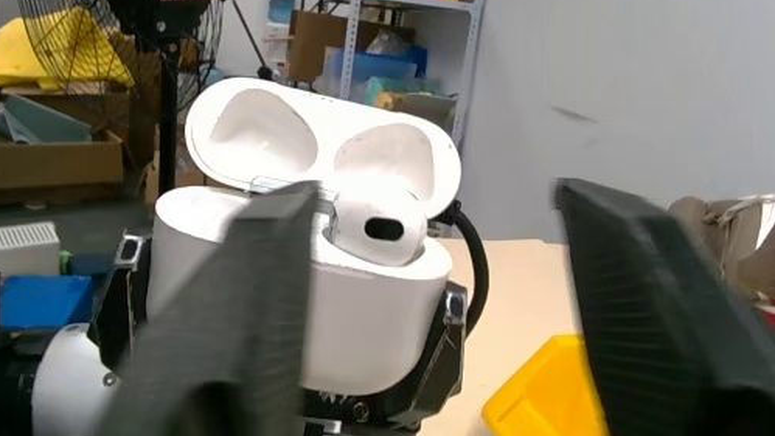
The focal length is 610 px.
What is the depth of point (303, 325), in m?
0.082
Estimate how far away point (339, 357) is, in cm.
15.1
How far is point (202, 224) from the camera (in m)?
0.147
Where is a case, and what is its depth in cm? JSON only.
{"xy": [378, 323], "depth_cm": 15.0}
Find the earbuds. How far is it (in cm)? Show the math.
Location: (376, 231)
Edges: (336, 200), (422, 243)
Size in the image = sqrt((422 - 336)^2 + (243 - 200)^2) = 96 px
Real size ≈ 2.4 cm
Depth = focal length * real size / size in the image = 610 * 2.4 / 96 = 15.2 cm
